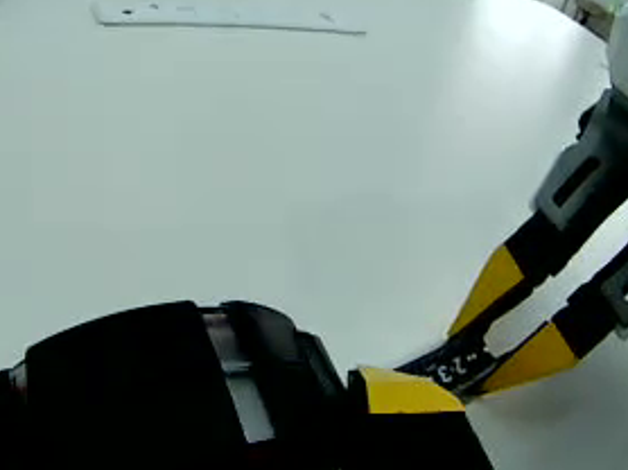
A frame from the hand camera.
I'd like to know the distance between the tape measure at pixel (157, 441) and the spot at pixel (529, 3). I need it in m. Roughly is fine. -> Approximately 1.57 m.
What's the camera's distance to the tape measure at pixel (157, 441), in m? Roughly is fine. -> Approximately 0.07 m.
Determine the additional camera distance of the spot at pixel (529, 3) over the spot at pixel (267, 120). I need it in m. Roughly is fine. -> Approximately 0.96 m.
Identify whichever of the spot at pixel (154, 23) and the spot at pixel (563, 172) lies farther from the camera. -> The spot at pixel (154, 23).
How far back from the lens is the spot at pixel (344, 294), in m? Roughly is fine. -> Approximately 0.22 m.
Find the depth of the spot at pixel (346, 242). I need it in m. Roughly is fine. -> Approximately 0.25 m.
What depth would a depth sensor at the camera report for the spot at pixel (168, 141), in m? Roughly is fine. -> Approximately 0.26 m.
